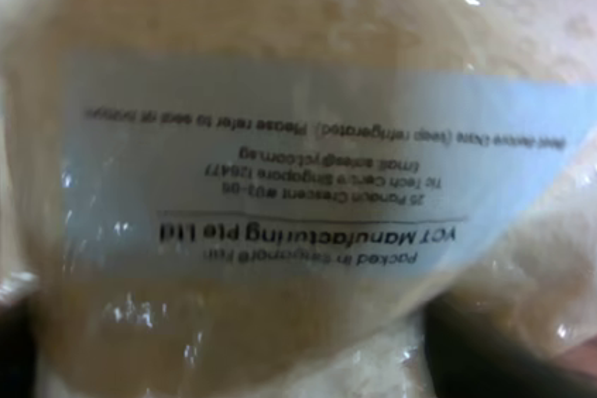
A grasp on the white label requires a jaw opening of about 4.0 cm.
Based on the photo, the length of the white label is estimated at 9.6 cm.
